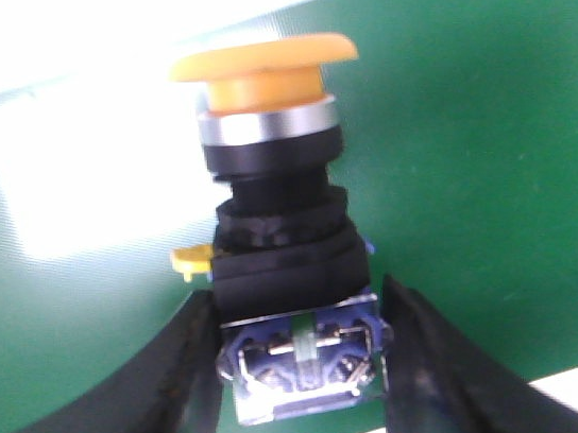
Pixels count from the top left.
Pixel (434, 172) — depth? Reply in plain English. It's about 17.6 cm away.
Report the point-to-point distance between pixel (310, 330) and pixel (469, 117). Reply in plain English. They're about 9.9 cm apart.
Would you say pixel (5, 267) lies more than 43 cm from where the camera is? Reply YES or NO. NO
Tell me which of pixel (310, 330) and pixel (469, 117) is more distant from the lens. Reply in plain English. That would be pixel (469, 117).
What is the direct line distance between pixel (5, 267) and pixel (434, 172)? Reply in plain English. It's about 15.2 cm.
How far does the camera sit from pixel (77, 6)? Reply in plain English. Depth: 17.5 cm.
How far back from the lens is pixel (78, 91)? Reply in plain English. Roughly 17.6 cm.
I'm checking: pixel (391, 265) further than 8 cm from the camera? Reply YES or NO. YES
